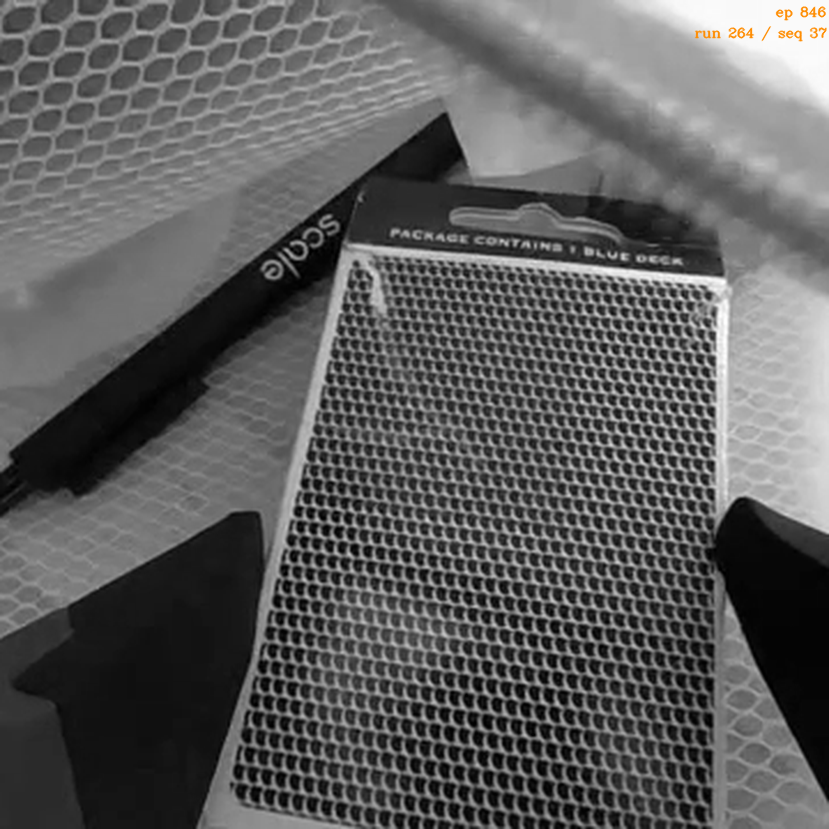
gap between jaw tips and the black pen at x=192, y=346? Roughly 67 mm.
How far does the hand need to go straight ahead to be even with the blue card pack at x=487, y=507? Roughly 7 mm.
